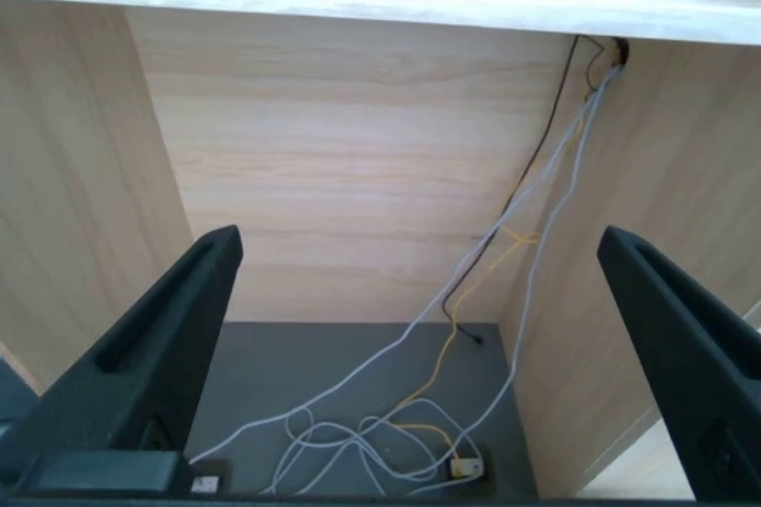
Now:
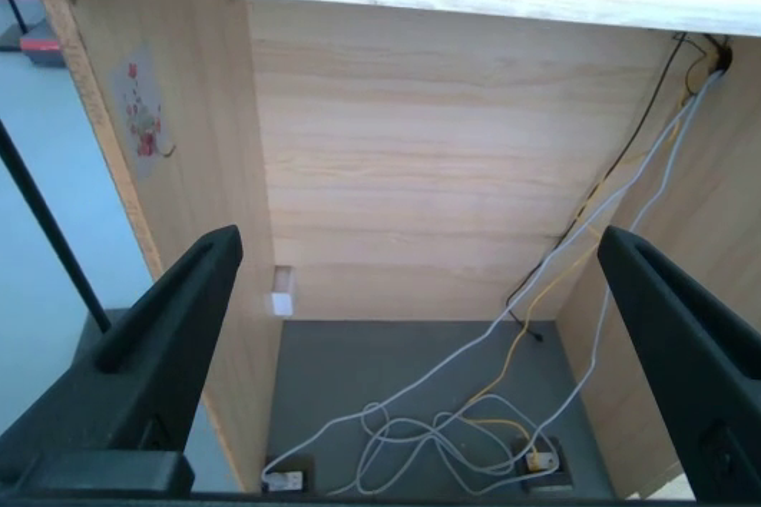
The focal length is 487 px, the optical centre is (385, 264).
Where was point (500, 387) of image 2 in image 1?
[431, 391]
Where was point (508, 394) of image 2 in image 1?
[438, 398]
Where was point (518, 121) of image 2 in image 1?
[422, 118]
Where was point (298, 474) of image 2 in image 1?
[214, 479]
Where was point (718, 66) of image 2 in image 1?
[619, 61]
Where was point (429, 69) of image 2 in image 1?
[321, 66]
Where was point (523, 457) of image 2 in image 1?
[446, 463]
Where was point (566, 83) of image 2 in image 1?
[466, 80]
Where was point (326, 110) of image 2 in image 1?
[223, 110]
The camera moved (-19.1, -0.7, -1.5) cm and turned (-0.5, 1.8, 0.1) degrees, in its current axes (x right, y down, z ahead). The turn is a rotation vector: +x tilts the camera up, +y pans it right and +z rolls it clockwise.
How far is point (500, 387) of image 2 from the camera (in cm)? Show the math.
Same point in image 1: (431, 391)
Lens distortion: small
Corrected for the turn = (431, 391) rotated by (0.5, -1.8, -0.1) degrees = (416, 386)
Shift in x = 416 - 500 = -84 px
Pixels from centre = 416 - 385 = 31 px
Depth = (focal length * move right - pixels from centre * move ahead) / shift = (487 * (-19.1) - 31 * (-1.5)) / (-84) = (-9301.7 - (-46.5)) / (-84) = -9255.2 / (-84) = 110.2 cm
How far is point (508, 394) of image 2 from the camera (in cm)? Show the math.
Same point in image 1: (438, 398)
Lens distortion: small
Corrected for the turn = (438, 398) rotated by (0.5, -1.8, -0.1) degrees = (423, 393)
Shift in x = 423 - 508 = -85 px
Pixels from centre = 423 - 385 = 38 px
Depth = (focal length * move right - pixels from centre * move ahead) / shift = (487 * (-19.1) - 38 * (-1.5)) / (-85) = (-9301.7 - (-57)) / (-85) = -9244.7 / (-85) = 108.8 cm
